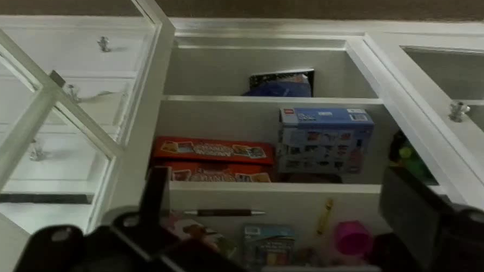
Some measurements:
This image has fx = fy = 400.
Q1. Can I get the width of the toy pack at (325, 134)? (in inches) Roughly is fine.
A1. 8 in

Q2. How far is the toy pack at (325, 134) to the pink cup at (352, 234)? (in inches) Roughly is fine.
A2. 11 in

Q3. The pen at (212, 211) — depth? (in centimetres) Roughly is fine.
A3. 68 cm

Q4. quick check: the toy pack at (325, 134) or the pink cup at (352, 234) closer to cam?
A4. the pink cup

